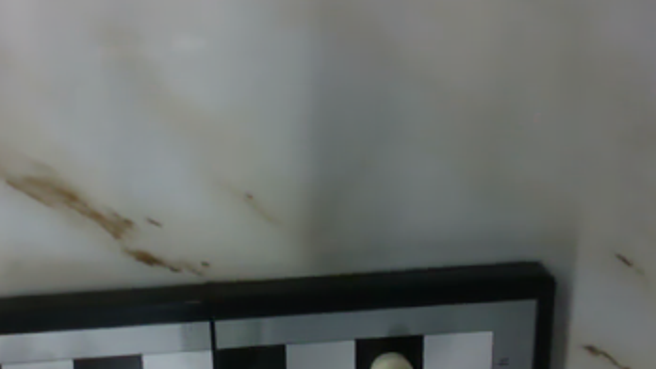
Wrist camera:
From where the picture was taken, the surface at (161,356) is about 10.3 inches away.
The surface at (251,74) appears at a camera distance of 10.0 inches.
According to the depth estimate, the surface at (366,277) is 10.8 inches from the camera.
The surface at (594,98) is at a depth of 10.7 inches.
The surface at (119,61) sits 9.7 inches from the camera.
